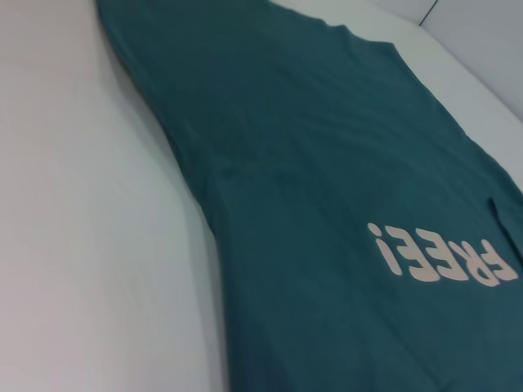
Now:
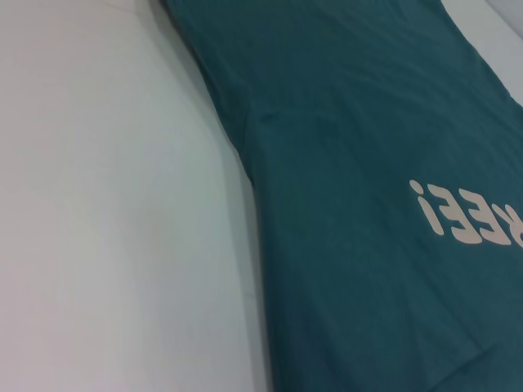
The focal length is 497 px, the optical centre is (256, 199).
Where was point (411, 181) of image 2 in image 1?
[369, 224]
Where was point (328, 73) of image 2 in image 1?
[288, 125]
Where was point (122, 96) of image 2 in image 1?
[86, 161]
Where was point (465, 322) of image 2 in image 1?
[424, 360]
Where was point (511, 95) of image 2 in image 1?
[466, 134]
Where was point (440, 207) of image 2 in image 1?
[398, 247]
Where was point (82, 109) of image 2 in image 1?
[46, 176]
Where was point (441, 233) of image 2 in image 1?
[399, 273]
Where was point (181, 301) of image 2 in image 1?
[144, 359]
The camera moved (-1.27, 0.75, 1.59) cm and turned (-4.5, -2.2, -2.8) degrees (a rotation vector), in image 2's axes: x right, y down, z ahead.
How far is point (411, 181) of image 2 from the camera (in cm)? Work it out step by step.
In image 1: (369, 224)
Lens distortion: small
Corrected for the turn = (369, 224) rotated by (4.5, 2.2, 2.8) degrees = (389, 191)
Parallax in x = 389 - 411 = -22 px
Pixels from centre = 389 - 256 = 133 px
Depth = (focal length · move right - pixels from centre · move ahead) / parallax = (497 · (-1.27) - 133 · 1.59) / (-22) = (-631.19 - 211.47) / (-22) = -842.66 / (-22) = 38.3 cm
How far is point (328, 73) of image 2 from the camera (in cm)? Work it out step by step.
In image 1: (288, 125)
Lens distortion: small
Corrected for the turn = (288, 125) rotated by (4.5, 2.2, 2.8) degrees = (312, 86)
Parallax in x = 312 - 328 = -16 px
Pixels from centre = 312 - 256 = 56 px
Depth = (focal length · move right - pixels from centre · move ahead) / parallax = (497 · (-1.27) - 56 · 1.59) / (-16) = (-631.19 - 89.04) / (-16) = -720.23 / (-16) = 45.0 cm
